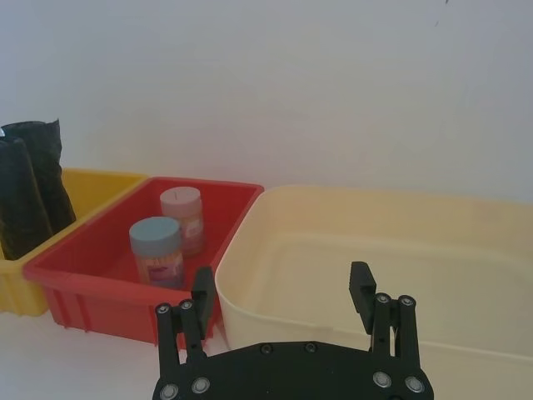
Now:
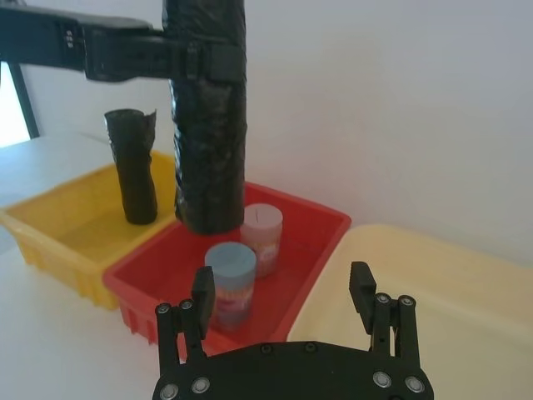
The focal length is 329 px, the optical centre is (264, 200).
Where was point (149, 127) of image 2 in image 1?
[53, 136]
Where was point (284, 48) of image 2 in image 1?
[175, 51]
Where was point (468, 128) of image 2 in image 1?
[337, 93]
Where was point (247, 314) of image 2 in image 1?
[182, 282]
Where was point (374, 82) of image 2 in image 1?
[257, 68]
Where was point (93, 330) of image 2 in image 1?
[23, 335]
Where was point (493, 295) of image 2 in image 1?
[386, 221]
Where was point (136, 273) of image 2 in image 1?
[63, 266]
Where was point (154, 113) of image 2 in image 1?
[57, 122]
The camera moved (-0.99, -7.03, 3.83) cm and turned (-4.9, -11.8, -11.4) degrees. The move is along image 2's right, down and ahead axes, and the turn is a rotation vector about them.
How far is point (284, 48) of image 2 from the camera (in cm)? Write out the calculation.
Match in image 1: (175, 51)
Lens distortion: small
Without the rotation = (175, 51) rotated by (4.9, 11.8, 11.4) degrees = (276, 12)
Shift in y = 12 - 48 = -36 px
Pixels from centre = 12 - 200 = -188 px
Depth = (focal length × move down - pixels from centre × move ahead) / shift = (329 × (-7.03) - (-188) × 3.83) / (-36) = (-2312.87 - (-720.04)) / (-36) = -1592.83 / (-36) = 44.2 cm
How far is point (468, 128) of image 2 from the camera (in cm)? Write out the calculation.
Match in image 1: (337, 93)
Lens distortion: small
Without the rotation = (337, 93) rotated by (4.9, 11.8, 11.4) degrees = (442, 77)
Shift in y = 77 - 128 = -51 px
Pixels from centre = 77 - 200 = -123 px
Depth = (focal length × move down - pixels from centre × move ahead) / shift = (329 × (-7.03) - (-123) × 3.83) / (-51) = (-2312.87 - (-471.09)) / (-51) = -1841.78 / (-51) = 36.1 cm
